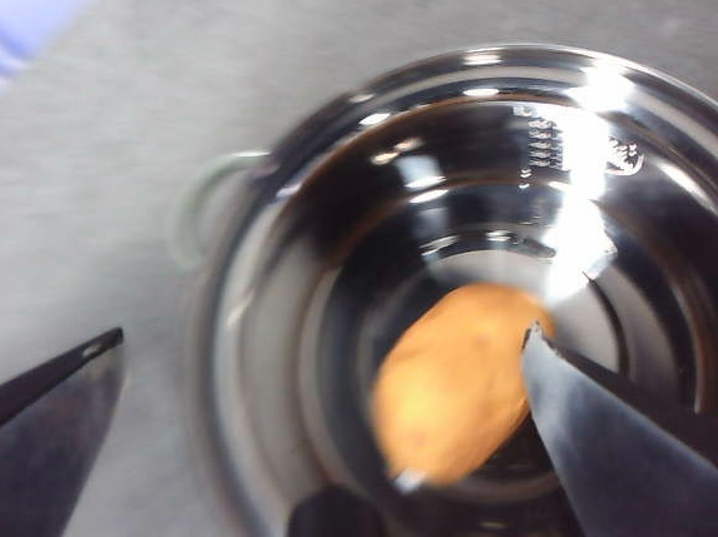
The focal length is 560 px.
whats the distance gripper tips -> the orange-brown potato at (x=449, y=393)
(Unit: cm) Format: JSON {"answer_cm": 11.3}
